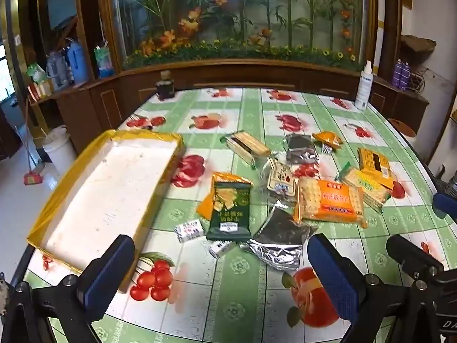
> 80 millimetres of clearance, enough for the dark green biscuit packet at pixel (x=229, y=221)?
yes
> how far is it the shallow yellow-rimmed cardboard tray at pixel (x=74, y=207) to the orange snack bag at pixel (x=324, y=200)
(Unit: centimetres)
Around 40.5 centimetres.
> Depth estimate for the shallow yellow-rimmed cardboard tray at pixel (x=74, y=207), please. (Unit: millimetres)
Approximately 298 millimetres.
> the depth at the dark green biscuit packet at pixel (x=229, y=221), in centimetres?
Its depth is about 24.3 centimetres.
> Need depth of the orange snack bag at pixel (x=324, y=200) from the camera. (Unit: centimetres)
Around 25.0 centimetres.
